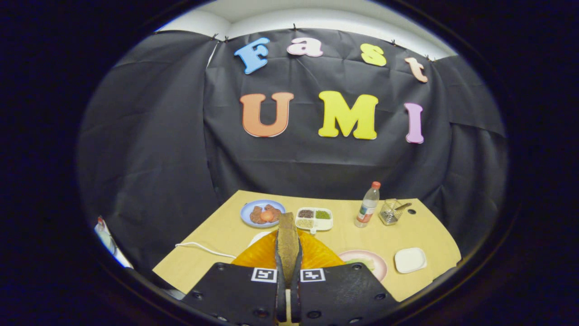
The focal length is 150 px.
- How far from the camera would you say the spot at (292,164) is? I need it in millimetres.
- About 856 mm.
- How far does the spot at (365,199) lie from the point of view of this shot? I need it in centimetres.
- The spot at (365,199) sits about 50.5 cm away.
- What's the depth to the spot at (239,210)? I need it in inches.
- 24.0 in from the camera.
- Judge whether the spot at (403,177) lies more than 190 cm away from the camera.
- no
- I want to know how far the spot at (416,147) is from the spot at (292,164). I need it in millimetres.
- It comes to 880 mm.
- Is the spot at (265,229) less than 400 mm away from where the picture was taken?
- no
